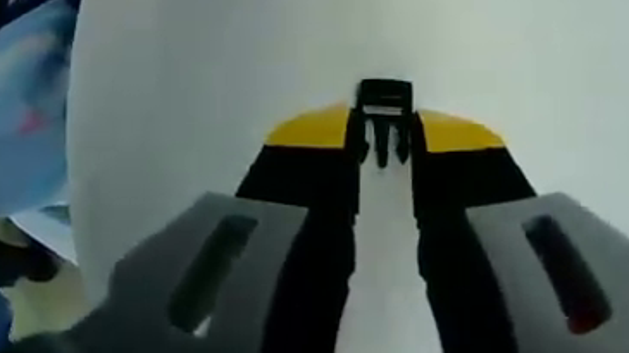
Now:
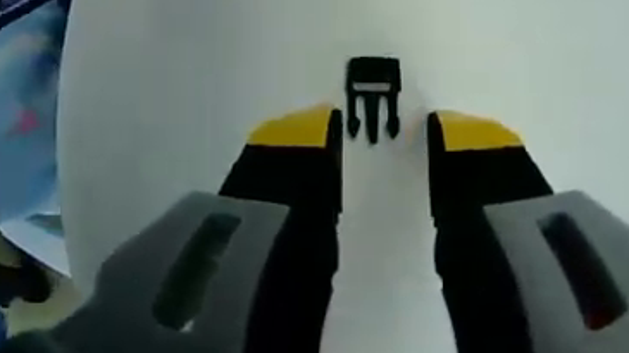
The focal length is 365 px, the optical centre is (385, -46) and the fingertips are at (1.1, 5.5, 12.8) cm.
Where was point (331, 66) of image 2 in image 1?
[345, 69]
